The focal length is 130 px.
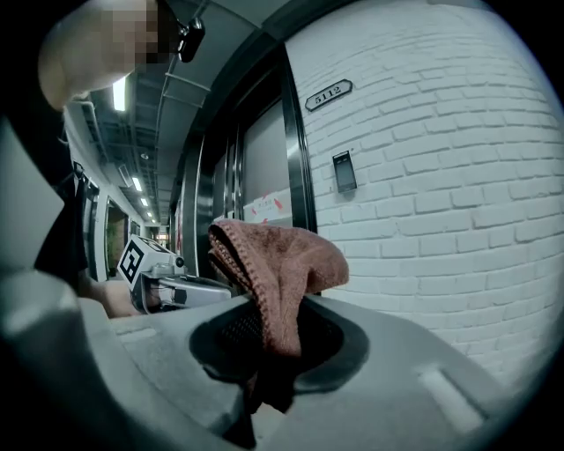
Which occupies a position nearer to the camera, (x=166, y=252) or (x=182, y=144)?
(x=166, y=252)

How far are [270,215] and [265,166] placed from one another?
429 millimetres

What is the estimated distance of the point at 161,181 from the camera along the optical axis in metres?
3.054

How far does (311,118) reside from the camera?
56.9 centimetres

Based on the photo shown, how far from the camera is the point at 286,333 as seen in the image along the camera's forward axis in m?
0.072

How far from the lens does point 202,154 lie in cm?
202.0

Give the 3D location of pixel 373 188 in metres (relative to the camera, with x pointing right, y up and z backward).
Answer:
(0.312, 0.125, -0.403)

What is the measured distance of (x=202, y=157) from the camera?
201.8 centimetres

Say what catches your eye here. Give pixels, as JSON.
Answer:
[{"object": "reddish-brown cloth", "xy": [278, 265]}, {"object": "number plate", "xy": [327, 94]}]

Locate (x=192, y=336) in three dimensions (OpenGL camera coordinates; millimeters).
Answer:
(-38, -47, -40)

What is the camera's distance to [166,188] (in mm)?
3479

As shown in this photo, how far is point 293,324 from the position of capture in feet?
0.249

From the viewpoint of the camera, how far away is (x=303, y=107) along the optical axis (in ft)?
1.967

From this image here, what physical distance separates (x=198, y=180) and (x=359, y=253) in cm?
244.1

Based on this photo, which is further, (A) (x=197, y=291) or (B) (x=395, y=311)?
(B) (x=395, y=311)

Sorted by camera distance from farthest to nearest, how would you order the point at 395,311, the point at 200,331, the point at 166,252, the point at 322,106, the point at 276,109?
the point at 276,109 > the point at 322,106 > the point at 395,311 > the point at 166,252 > the point at 200,331

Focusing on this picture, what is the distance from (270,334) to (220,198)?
188.8 cm

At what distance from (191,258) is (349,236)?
222.2cm
